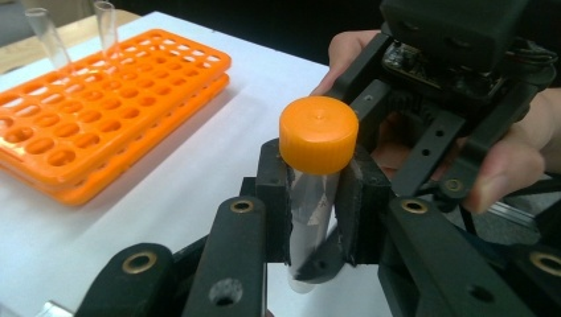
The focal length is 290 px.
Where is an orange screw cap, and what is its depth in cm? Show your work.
Pixel: (318, 132)
Endpoints: (279, 135), (356, 135)
Size in the image = 356 - 279 = 77 px
Actual size ≈ 2.1 cm
Depth = focal length · actual size / size in the image = 290 · 2.1 / 77 = 7.9 cm
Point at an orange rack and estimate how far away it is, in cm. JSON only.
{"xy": [87, 115], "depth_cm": 25.5}
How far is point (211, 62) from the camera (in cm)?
34.5
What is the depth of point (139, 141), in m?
0.27
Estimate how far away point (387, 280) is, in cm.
7.5
